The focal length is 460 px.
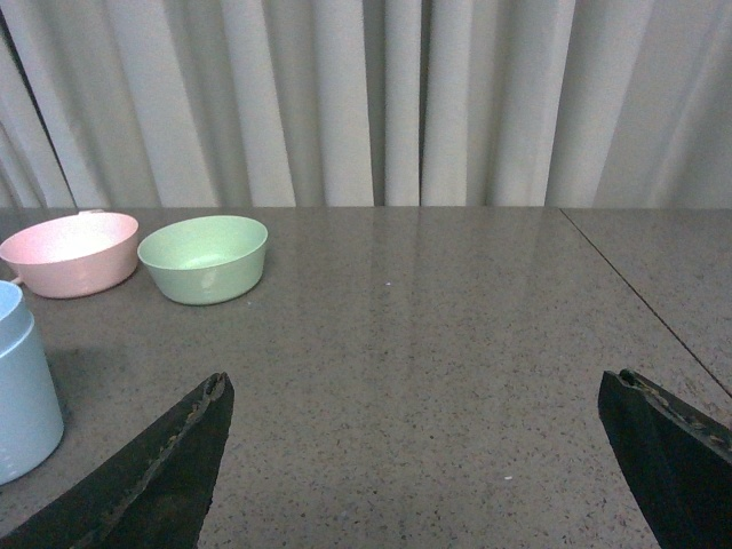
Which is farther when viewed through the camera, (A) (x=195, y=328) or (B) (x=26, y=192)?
(B) (x=26, y=192)

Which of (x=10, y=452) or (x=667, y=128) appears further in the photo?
(x=667, y=128)

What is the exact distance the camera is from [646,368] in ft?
1.11

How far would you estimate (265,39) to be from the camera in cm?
54.9

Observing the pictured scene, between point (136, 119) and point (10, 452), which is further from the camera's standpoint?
point (136, 119)

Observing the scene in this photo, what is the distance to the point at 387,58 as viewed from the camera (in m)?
0.56

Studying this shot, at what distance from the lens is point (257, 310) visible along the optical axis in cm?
41.4

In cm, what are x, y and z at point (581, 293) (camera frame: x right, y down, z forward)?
(20.5, 1.3, 43.2)

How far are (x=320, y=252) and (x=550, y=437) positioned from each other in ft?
1.03

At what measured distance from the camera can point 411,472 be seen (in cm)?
26.4

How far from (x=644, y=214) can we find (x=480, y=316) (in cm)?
35.0

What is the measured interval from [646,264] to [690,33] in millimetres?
297

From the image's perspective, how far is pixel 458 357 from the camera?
1.160 feet

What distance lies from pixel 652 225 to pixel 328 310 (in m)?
0.43

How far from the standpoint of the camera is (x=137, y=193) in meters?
0.68

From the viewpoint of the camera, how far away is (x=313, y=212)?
0.62 metres

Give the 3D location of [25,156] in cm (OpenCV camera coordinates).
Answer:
(-46.9, -17.0, 62.0)

